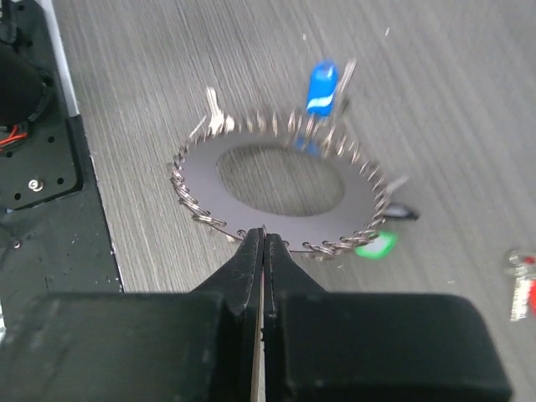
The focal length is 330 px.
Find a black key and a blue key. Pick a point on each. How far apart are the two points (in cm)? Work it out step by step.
Black key: at (401, 213), depth ≈ 25.6 cm
Blue key: at (322, 86), depth ≈ 26.6 cm
Offset across the image ≈ 11.9 cm
Depth offset = 26.6 - 25.6 = 1.0 cm
Total distance = √(offset across the image² + depth offset²) = √(11.9² + 1.0²) = 11.9 cm
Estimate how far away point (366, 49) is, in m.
0.285
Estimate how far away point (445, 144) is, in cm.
26.7
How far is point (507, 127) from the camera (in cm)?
26.6
